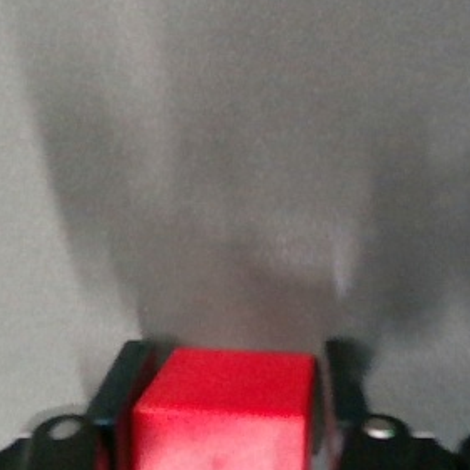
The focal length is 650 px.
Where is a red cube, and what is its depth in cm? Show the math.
Position in the image: (221, 418)
Opposite edges: (134, 452), (308, 452)
Size in pixels = 308 - 134 = 174 px
True size ~ 3.5 cm
Depth = focal length * true size / size in pixels = 650 * 3.5 / 174 = 13.1 cm
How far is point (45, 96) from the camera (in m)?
0.146
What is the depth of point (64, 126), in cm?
14.7
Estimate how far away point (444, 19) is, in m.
0.134
